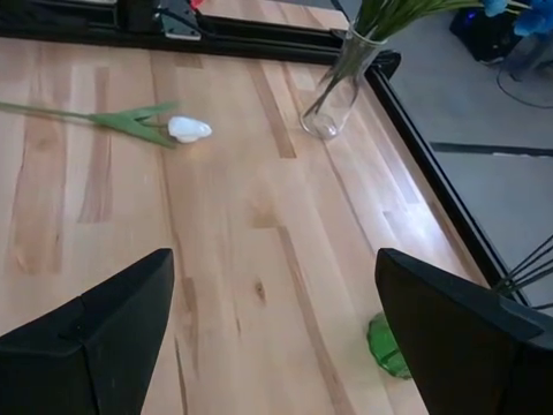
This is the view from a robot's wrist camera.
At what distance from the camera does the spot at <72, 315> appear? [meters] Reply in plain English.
From the viewpoint of this photo, the spot at <72, 315> is 0.064 m away.

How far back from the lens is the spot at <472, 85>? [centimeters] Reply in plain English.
The camera is separated from the spot at <472, 85> by 268.1 cm.

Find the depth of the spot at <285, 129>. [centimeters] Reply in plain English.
Along the camera's viewing axis, the spot at <285, 129> is 50.0 cm out.

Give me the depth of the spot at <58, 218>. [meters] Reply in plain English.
Seen from the camera, the spot at <58, 218> lies at a depth of 0.330 m.

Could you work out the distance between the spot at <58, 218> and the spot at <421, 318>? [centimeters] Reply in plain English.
The direct distance between the spot at <58, 218> and the spot at <421, 318> works out to 33.8 cm.

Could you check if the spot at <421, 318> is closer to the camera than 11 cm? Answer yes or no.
Yes.

